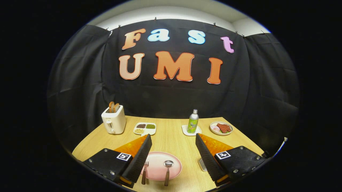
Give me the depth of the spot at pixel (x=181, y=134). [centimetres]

53.2 cm

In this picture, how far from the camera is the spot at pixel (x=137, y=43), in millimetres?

652 mm

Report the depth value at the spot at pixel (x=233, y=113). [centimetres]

84.1 cm

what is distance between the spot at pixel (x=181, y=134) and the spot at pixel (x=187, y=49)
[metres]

0.818 m

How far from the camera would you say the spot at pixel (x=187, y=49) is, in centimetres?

68.1 cm

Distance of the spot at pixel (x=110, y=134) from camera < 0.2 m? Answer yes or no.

No

